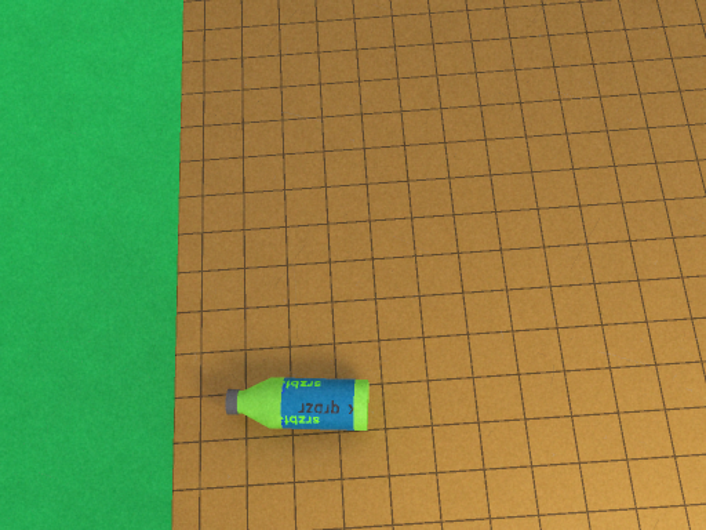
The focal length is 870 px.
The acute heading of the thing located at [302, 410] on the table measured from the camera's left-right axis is 2°.
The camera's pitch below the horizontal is 66°.
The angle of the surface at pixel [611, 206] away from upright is 90°.
